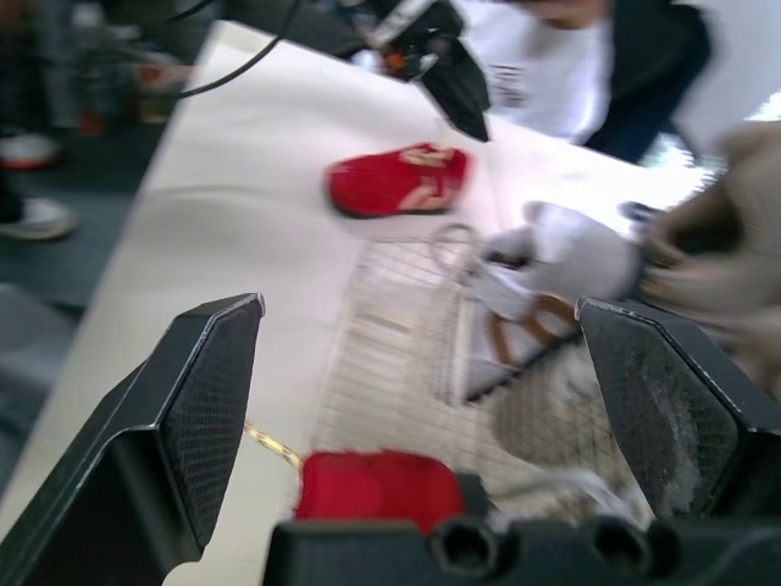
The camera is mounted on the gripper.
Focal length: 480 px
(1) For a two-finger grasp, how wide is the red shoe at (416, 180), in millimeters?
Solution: About 59 millimeters.
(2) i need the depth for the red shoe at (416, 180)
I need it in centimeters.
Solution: About 46 centimeters.
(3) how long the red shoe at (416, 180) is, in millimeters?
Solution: About 139 millimeters.
